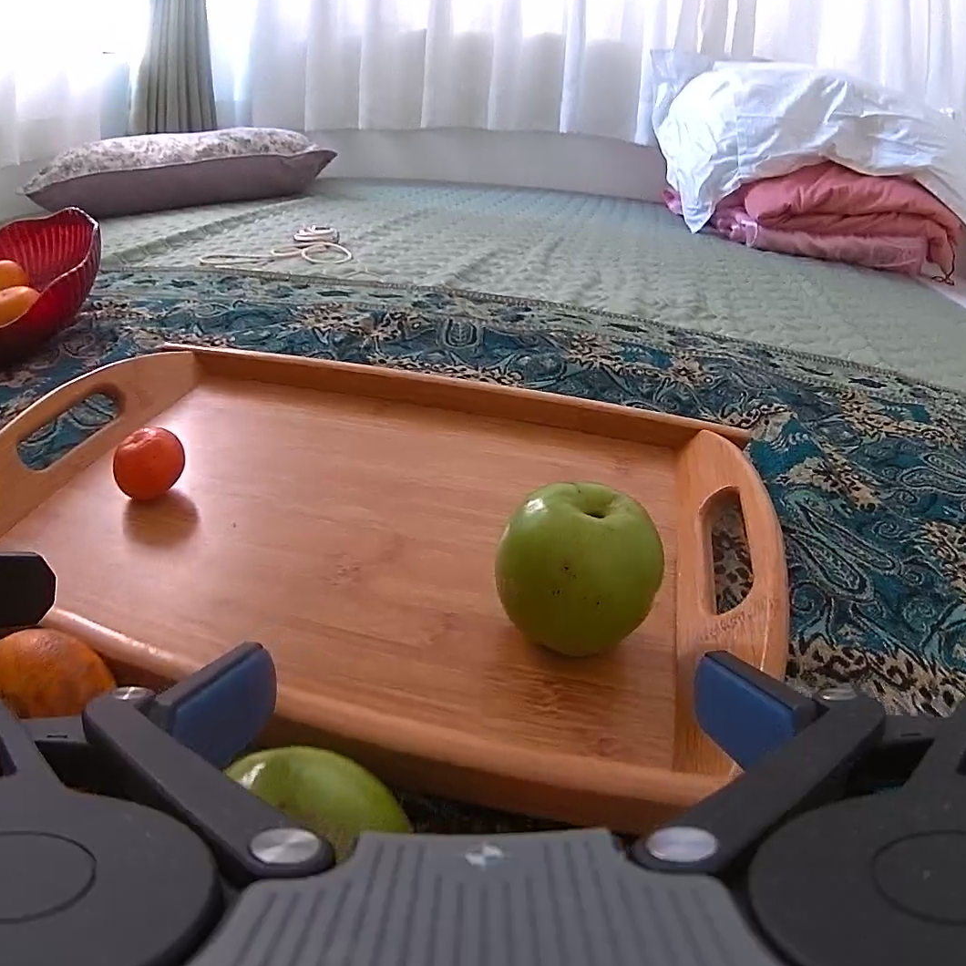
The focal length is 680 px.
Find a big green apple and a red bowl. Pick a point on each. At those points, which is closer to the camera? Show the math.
Big green apple: at (578, 558), depth: about 21.0 cm
Red bowl: at (56, 249), depth: about 56.9 cm
Depths: 21.0 < 56.9
Closer to the camera: big green apple
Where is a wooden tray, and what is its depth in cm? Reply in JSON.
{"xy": [340, 504], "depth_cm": 30.8}
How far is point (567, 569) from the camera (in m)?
0.211
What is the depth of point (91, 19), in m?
1.183
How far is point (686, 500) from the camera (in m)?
0.322
